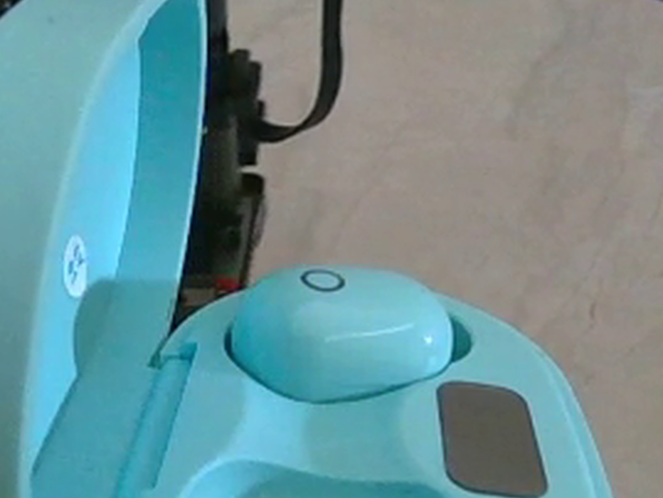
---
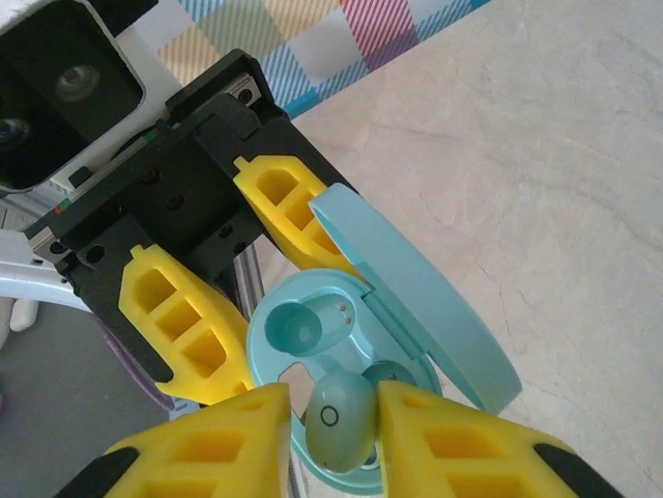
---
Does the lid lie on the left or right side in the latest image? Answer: right
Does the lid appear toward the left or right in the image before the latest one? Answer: left
